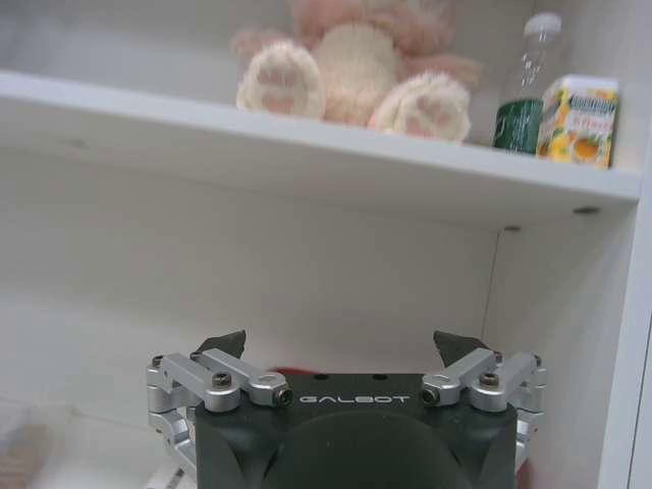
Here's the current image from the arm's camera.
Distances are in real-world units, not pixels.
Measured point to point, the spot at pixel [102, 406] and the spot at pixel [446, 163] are 0.515 m apart.
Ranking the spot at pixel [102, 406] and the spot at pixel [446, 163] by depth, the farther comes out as the spot at pixel [102, 406].
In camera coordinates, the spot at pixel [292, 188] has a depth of 0.450 m.
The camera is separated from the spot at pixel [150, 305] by 0.519 m.
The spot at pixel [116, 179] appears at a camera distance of 0.528 m.
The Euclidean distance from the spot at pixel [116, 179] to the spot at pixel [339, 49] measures 0.338 m.
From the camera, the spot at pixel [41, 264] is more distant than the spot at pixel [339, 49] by 0.141 m.
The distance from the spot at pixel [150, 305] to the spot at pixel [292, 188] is 0.247 m.
